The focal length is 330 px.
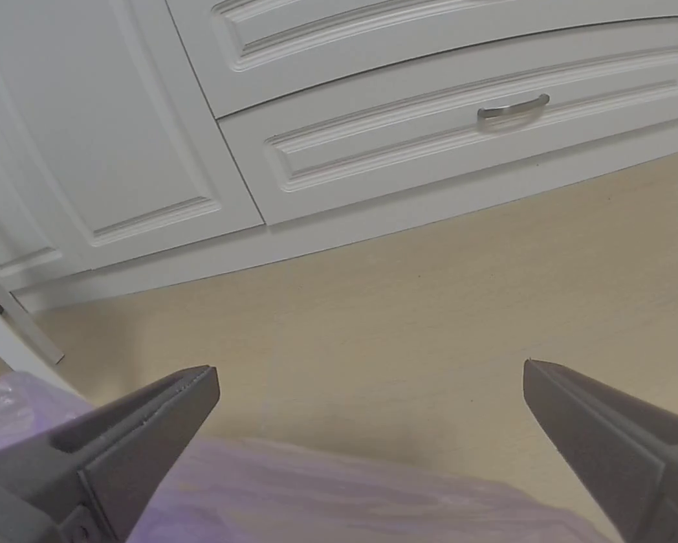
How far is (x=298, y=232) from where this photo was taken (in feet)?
1.775

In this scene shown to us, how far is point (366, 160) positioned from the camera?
17.80 inches

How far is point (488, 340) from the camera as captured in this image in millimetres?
356

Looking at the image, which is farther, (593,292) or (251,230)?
(251,230)

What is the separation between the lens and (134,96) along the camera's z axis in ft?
1.245

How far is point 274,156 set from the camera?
0.445 metres

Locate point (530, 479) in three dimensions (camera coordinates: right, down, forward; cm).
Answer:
(15.7, 18.6, 24.6)

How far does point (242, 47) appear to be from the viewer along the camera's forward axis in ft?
1.115

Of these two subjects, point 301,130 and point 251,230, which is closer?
point 301,130

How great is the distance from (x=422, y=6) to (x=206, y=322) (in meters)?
0.543

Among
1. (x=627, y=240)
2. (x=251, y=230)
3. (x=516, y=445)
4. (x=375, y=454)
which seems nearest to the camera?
(x=516, y=445)

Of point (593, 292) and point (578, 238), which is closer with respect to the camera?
point (593, 292)

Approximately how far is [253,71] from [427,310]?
36.9 cm

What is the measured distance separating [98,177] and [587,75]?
0.765m

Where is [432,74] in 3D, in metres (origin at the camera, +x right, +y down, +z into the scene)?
(0.116, -0.242, 0.361)

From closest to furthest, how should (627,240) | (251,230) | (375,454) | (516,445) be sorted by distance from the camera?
(516,445), (375,454), (627,240), (251,230)

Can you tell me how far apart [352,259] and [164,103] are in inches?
14.10

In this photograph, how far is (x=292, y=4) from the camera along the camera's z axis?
1.000 ft

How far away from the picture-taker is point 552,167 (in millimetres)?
455

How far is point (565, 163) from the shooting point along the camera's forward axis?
1.473 ft

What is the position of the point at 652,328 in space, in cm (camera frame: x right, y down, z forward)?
(33.3, 7.9, 27.9)

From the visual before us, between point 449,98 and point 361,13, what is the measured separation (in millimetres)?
159

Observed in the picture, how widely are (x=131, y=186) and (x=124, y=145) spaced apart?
2.71 inches
